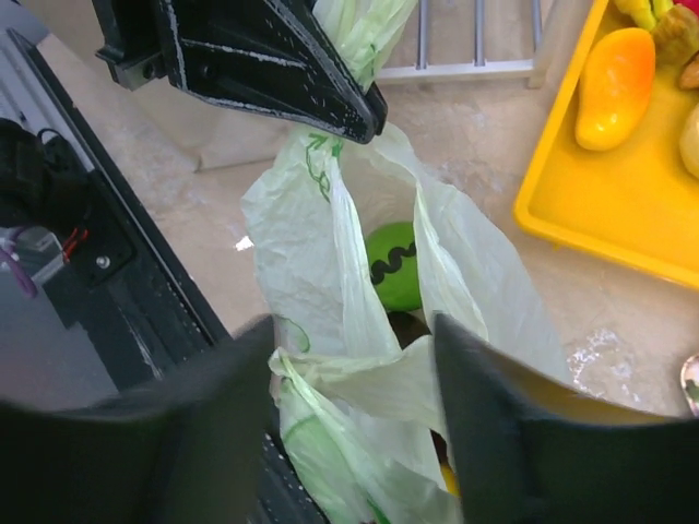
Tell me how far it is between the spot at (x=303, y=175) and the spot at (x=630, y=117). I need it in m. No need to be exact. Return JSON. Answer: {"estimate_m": 0.33}
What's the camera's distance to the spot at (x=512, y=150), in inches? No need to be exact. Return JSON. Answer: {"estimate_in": 17}
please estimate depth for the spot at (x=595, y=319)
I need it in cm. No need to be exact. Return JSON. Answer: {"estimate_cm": 39}
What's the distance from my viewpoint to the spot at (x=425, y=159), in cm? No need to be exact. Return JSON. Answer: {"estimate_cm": 45}
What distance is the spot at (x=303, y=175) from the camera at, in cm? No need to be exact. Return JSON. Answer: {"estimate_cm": 20}
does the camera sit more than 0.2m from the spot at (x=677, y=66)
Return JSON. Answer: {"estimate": true}
